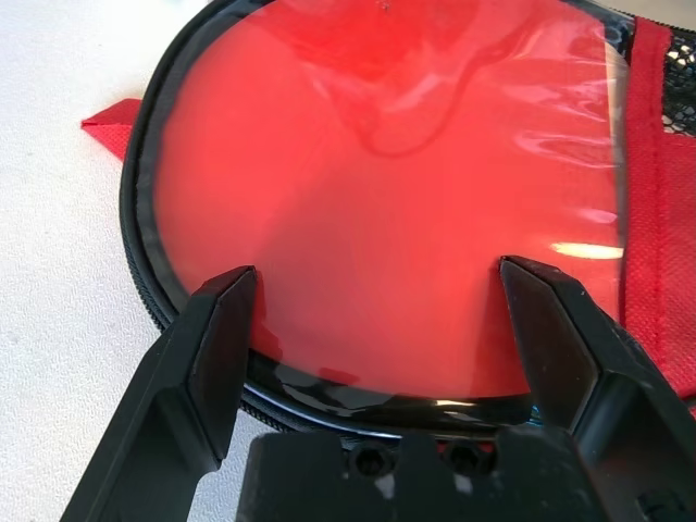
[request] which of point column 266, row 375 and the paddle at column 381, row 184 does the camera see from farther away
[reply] the paddle at column 381, row 184
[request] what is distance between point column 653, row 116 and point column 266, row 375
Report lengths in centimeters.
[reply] 15.0cm
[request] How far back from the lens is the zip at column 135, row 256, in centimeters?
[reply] 12.7cm
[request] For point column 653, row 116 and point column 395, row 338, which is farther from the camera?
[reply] point column 653, row 116
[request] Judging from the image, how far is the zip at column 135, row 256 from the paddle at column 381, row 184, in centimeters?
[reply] 7.9cm
